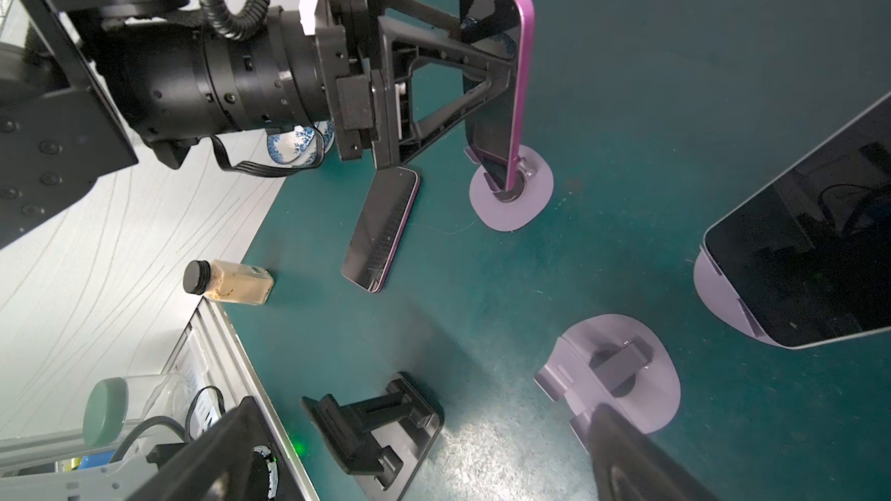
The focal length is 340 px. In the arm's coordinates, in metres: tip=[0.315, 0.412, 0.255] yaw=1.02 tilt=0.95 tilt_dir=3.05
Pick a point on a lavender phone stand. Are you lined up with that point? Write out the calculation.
Lavender phone stand: pixel (608, 364)
Spot straight below the gripper: (554, 392)
Error right in the image: about 0.034 m
Error up in the image: about 0.017 m
Image right, in the arm's axes = (cos(yaw), sin(yaw)) = (cos(1.02), sin(1.02)) = (0.523, 0.852)
Image up, in the arm's axes = (-sin(yaw), cos(yaw)) = (-0.852, 0.523)
Move = error right * image right + error up * image up = 0.034 * (0.523, 0.852) + 0.017 * (-0.852, 0.523) = (0.003, 0.038) m
Goal = tip + move = (0.315, 0.412) + (0.003, 0.038) = (0.318, 0.450) m
Distance to move = sqrt(0.003^2 + 0.038^2) = 0.038 m
Lined up (within 0.02 m)? 0.038 >= 0.02, so no
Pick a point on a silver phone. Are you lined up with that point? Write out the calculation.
Silver phone: pixel (391, 195)
Spot straight below the gripper: (554, 392)
Error right in the image: about -0.179 m
Error up in the image: about 0.206 m
Image right, in the arm's axes = (cos(yaw), sin(yaw)) = (cos(1.02), sin(1.02)) = (0.523, 0.852)
Image up, in the arm's axes = (-sin(yaw), cos(yaw)) = (-0.852, 0.523)
Move = error right * image right + error up * image up = -0.179 * (0.523, 0.852) + 0.206 * (-0.852, 0.523) = (-0.269, -0.045) m
Goal = tip + move = (0.315, 0.412) + (-0.269, -0.045) = (0.046, 0.367) m
Distance to move = sqrt((-0.269)^2 + (-0.045)^2) = 0.273 m
Lined up (within 0.02 m)? 0.273 >= 0.02, so no
